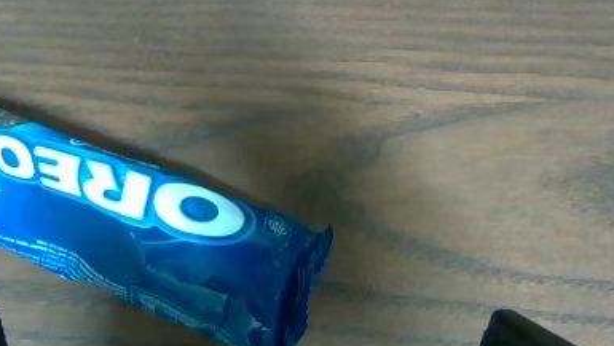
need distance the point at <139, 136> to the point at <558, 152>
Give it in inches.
6.7 in.
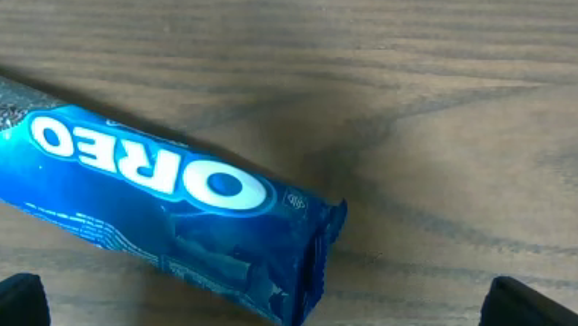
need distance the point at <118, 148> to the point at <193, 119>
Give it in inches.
2.1 in.
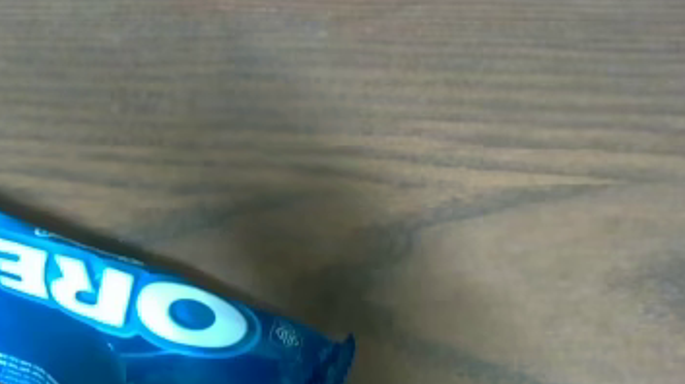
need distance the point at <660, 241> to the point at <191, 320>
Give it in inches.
6.3 in.
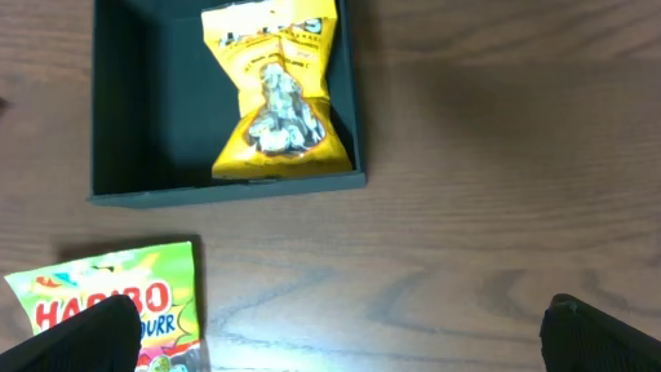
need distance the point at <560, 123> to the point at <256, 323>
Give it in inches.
12.2 in.
